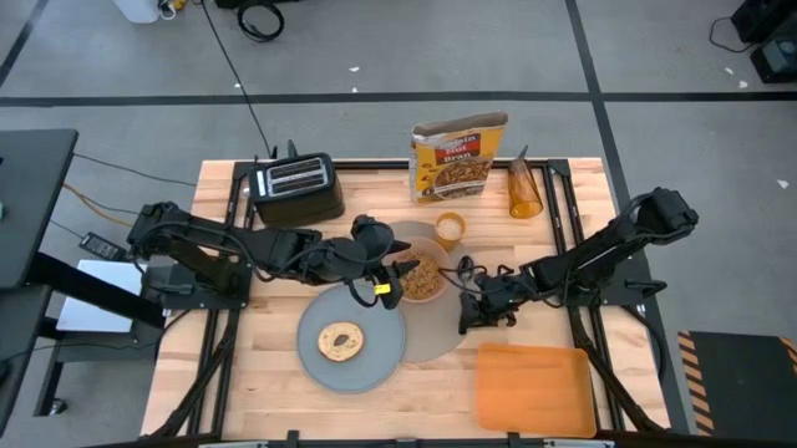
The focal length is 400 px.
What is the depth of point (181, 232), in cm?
62.0
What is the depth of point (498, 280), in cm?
82.0
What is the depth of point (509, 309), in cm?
89.1
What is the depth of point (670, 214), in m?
0.681
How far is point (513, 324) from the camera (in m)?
0.962
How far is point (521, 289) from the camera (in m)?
0.820
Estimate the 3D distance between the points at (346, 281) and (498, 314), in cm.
40.1
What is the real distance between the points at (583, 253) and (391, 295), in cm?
39.3
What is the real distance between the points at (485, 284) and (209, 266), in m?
0.618
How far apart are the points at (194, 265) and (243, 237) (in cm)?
25.4
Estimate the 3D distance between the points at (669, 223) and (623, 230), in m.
0.073
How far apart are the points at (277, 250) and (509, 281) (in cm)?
46.2
